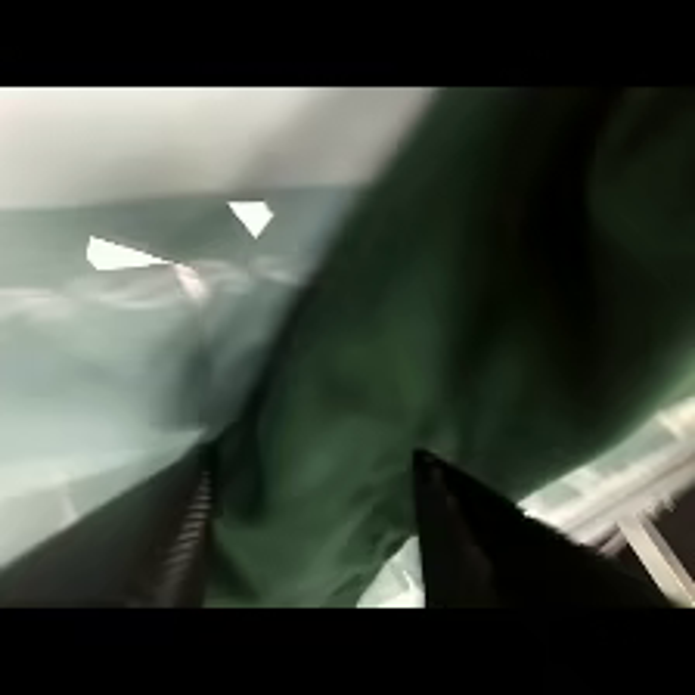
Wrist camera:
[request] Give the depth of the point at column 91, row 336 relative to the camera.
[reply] about 141 millimetres
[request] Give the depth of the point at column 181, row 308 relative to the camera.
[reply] about 149 millimetres
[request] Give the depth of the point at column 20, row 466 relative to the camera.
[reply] about 153 millimetres
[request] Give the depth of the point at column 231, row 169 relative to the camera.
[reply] about 133 millimetres
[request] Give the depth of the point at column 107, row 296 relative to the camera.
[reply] about 136 millimetres
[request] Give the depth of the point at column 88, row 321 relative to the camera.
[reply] about 138 millimetres
